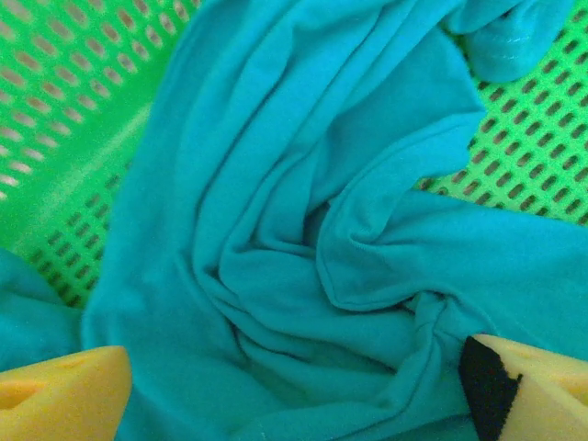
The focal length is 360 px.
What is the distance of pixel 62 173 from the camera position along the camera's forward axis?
15.1cm

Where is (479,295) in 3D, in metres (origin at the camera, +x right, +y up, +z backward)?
(0.065, -0.025, -0.123)

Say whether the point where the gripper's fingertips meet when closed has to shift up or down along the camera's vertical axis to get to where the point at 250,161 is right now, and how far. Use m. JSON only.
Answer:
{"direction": "up", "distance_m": 0.056}

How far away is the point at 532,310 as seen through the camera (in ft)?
0.401

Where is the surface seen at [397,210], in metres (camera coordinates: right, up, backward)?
(0.041, 0.004, -0.136)

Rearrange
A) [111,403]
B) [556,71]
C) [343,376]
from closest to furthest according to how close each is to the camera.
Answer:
1. [111,403]
2. [343,376]
3. [556,71]

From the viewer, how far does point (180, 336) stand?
0.445 ft

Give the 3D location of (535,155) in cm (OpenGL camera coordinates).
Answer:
(9.8, 2.6, -14.3)

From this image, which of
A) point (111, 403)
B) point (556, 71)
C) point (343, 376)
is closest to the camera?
point (111, 403)

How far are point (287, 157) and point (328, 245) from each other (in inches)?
1.38

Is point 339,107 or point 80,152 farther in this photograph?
point 80,152

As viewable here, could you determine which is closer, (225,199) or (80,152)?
(225,199)

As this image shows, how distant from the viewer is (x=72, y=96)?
5.32 inches

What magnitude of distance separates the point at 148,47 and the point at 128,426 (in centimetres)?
14.0

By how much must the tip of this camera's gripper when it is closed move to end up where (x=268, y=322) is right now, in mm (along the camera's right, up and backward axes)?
(-8, -1, -33)

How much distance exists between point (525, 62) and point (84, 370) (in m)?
0.175

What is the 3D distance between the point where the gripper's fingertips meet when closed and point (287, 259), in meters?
0.044

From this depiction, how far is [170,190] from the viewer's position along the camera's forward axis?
13.8 centimetres

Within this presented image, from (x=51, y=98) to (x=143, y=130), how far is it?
34mm

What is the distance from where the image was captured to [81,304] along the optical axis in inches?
5.97

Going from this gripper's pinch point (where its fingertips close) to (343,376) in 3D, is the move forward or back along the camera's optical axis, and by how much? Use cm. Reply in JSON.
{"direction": "forward", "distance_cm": 2.9}

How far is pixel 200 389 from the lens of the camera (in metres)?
0.126

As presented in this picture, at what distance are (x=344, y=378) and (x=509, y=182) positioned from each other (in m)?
0.100

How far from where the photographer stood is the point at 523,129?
144 mm

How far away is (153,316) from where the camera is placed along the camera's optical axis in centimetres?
13.7

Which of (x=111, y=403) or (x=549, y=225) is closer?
(x=111, y=403)

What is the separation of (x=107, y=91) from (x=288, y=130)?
0.077 m
